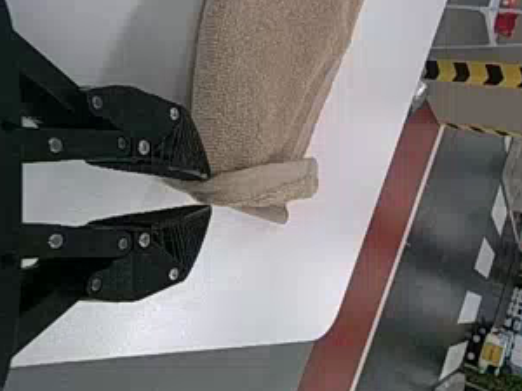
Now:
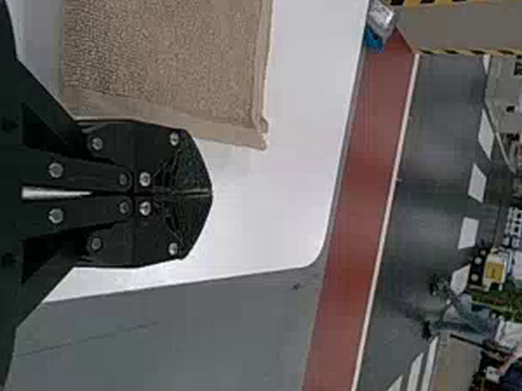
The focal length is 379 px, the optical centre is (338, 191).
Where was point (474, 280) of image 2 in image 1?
[469, 359]
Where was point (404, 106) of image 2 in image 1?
[423, 173]
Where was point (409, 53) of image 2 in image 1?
[435, 123]
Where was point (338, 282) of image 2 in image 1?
[331, 340]
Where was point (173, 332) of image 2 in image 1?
[156, 368]
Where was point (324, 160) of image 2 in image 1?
[350, 234]
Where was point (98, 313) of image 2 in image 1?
hidden
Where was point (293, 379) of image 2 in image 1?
out of view
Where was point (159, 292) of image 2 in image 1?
hidden
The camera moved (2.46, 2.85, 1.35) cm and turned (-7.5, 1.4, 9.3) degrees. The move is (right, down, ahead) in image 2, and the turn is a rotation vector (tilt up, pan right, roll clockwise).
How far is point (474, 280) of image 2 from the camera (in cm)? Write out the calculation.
Same point in image 1: (469, 359)
Lens distortion: small
With the camera's turn undone = (469, 359) rotated by (7.5, -1.4, -9.3) degrees = (473, 281)
Disparity in x = 473 − 474 = -1 px, too small to triangulate
Depth by eye ≈ 840.4 cm
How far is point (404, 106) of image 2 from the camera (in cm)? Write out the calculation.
Same point in image 1: (423, 173)
Lens distortion: small
With the camera's turn undone = (423, 173) rotated by (7.5, -1.4, -9.3) degrees = (407, 110)
Disparity in y = 110 − 106 = 4 px, too small to triangulate
Depth by eye ≈ 307.1 cm
